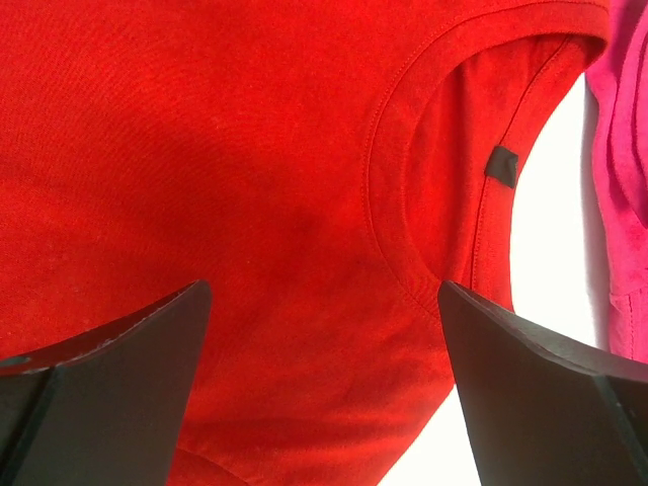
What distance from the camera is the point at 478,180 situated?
0.654ft

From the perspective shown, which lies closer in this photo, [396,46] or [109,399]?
[109,399]

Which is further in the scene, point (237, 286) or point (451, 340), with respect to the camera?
point (237, 286)

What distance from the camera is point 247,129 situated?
174 millimetres

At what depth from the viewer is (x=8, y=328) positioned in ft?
0.50

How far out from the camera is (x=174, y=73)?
0.544 ft

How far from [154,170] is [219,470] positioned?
0.13m

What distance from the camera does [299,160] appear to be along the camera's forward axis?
18.0 cm

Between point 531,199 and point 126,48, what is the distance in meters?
0.21

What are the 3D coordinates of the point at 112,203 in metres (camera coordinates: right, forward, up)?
(-0.087, 0.161, 0.019)

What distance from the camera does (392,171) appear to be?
0.18 metres

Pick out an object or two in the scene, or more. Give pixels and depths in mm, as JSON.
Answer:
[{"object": "neckline", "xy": [396, 232], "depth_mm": 187}, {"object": "pink cloth", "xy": [623, 152], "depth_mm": 213}]

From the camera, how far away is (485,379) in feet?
0.36

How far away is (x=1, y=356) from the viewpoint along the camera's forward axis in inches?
6.01

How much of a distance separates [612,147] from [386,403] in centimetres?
18.4

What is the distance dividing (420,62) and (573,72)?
0.09m

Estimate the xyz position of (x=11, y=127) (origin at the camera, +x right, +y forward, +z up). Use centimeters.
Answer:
(-12.1, 15.2, 4.7)

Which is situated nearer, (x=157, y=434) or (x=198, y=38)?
(x=157, y=434)
